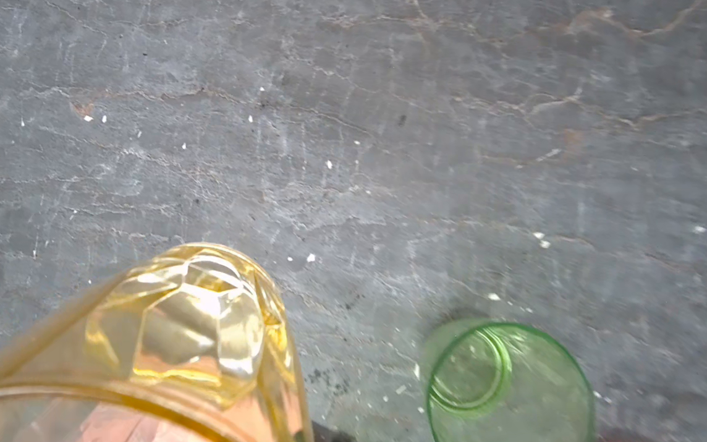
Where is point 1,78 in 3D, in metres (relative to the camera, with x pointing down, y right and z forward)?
(-0.114, -0.301, 0.327)

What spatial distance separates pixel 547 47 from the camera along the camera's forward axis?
13.08 inches

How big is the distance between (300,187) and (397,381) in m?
0.154

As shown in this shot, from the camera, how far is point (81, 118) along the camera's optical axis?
1.064ft

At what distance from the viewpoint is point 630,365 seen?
315 millimetres

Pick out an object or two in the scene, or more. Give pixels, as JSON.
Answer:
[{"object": "faceted glass", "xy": [188, 337]}]

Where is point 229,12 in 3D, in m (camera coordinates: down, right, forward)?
(-0.160, -0.103, 0.332)

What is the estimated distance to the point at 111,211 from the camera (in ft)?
1.045

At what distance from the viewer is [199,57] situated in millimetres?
329

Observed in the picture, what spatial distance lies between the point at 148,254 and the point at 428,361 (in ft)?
0.750

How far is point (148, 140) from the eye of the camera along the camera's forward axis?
1.060ft

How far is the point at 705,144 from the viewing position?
0.328m

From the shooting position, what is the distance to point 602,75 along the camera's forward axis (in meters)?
0.331

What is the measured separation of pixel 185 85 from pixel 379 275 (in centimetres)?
21.1

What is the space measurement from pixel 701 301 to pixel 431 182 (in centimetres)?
20.3
